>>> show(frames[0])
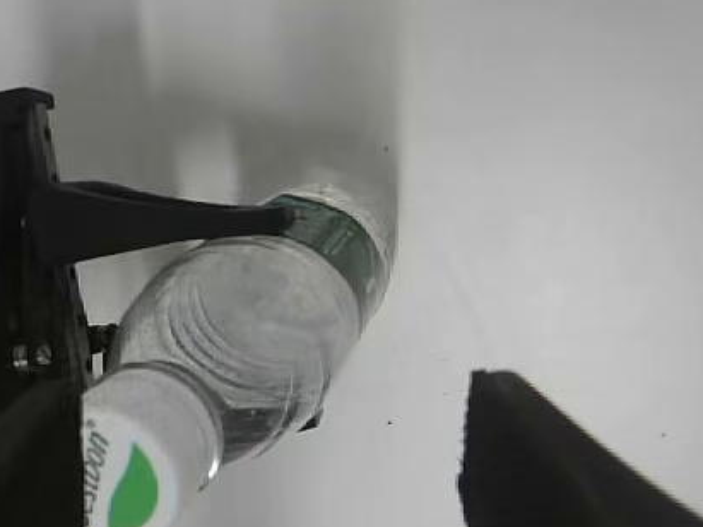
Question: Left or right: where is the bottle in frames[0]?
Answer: left

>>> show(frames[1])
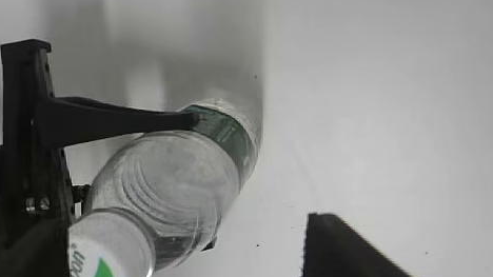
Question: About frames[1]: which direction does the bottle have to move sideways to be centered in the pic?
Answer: right

